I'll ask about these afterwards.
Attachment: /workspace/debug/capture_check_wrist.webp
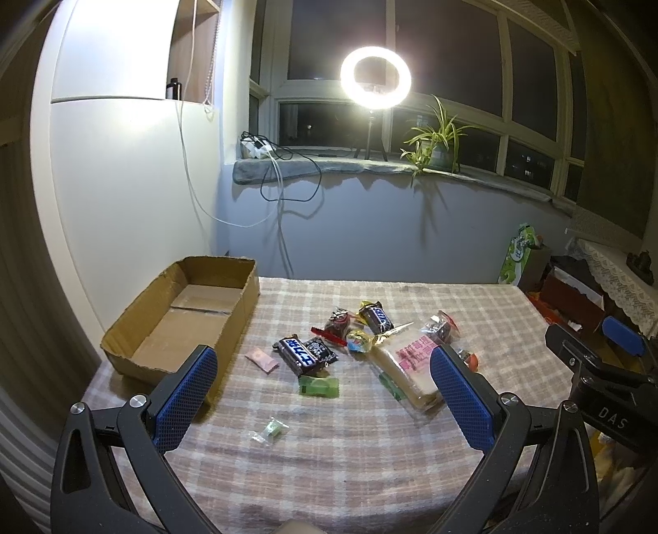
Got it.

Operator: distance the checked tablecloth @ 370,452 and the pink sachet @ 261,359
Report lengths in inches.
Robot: Somewhere around 6.6 in.
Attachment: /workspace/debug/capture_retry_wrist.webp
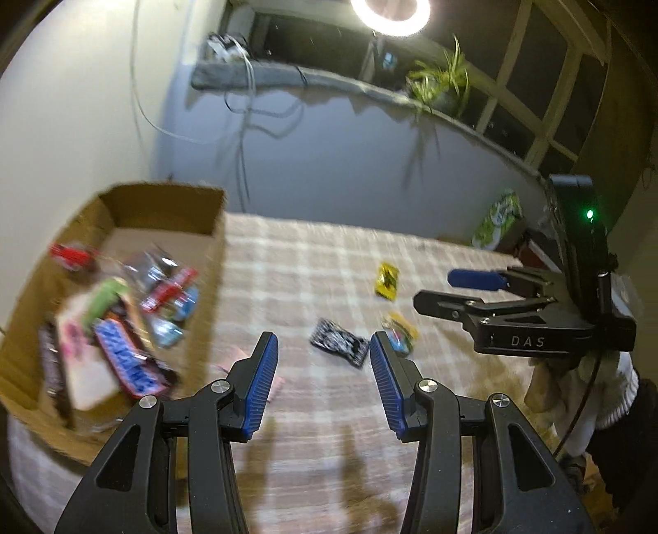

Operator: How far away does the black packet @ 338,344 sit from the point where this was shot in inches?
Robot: Roughly 7.7 in from the viewpoint.
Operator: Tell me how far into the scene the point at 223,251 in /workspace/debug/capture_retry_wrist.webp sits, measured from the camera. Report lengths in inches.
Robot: Its depth is about 8.9 in.
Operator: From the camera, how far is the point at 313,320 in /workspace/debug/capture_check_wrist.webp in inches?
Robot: It's 14.3 in away.
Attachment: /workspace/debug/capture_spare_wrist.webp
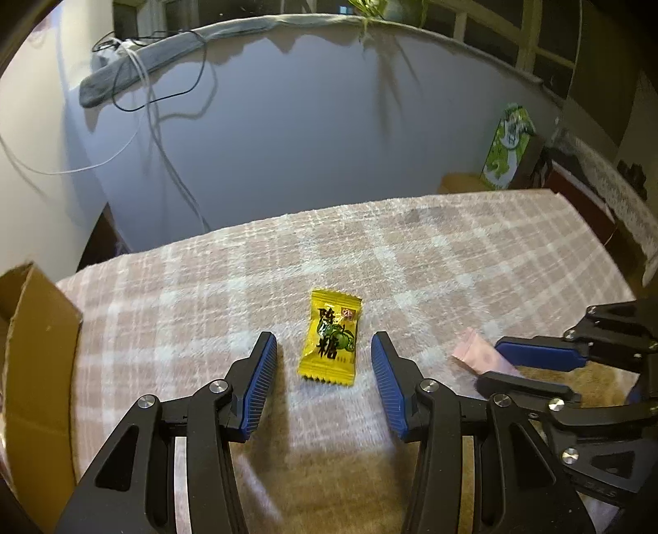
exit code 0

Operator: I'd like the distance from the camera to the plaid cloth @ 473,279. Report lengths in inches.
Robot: 5.8 in.
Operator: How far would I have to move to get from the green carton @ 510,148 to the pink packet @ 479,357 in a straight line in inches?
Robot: Around 27.2 in.
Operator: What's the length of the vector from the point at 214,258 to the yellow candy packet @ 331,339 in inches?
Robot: I'd say 3.5 in.
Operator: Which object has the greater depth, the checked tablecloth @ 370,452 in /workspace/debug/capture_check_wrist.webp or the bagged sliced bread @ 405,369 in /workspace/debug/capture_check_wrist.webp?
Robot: The bagged sliced bread is the more distant one.
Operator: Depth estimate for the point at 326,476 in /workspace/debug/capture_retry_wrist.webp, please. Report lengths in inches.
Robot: It's about 4.9 in away.
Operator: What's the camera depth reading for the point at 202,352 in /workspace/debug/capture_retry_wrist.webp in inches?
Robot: 6.3 in.
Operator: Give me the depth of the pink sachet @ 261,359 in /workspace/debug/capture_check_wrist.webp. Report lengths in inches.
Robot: Somewhere near 11.4 in.
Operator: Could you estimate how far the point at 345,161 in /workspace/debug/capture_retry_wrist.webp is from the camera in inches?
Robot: Roughly 23.9 in from the viewpoint.
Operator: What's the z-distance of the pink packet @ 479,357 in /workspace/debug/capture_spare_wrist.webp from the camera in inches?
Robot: 4.2 in.
